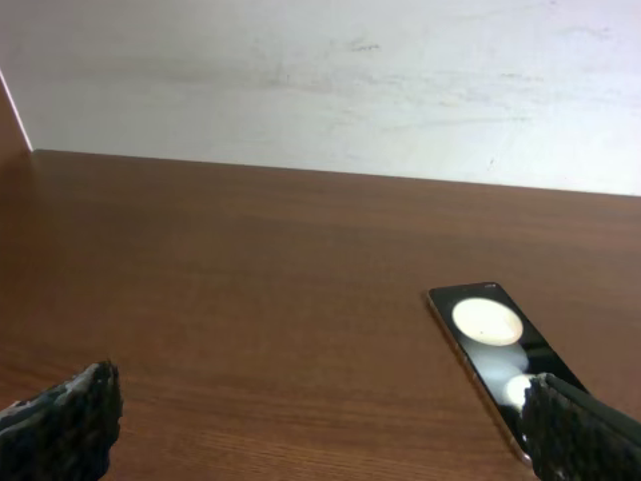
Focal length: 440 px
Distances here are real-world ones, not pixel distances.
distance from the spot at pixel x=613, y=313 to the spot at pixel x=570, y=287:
1.6 inches
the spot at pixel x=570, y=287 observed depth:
16.0 inches
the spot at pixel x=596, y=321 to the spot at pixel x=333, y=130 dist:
15.5 inches
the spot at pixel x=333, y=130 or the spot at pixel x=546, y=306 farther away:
the spot at pixel x=333, y=130
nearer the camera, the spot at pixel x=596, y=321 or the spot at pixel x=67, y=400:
the spot at pixel x=67, y=400
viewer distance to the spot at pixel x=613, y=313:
14.8 inches
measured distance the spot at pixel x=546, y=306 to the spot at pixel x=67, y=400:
15.6 inches
